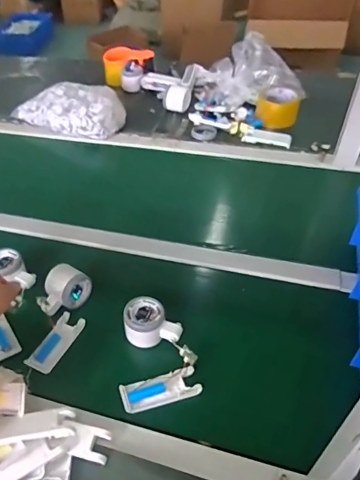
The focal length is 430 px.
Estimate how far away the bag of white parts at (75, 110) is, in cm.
108.2
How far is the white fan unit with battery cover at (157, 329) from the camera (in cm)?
59.8
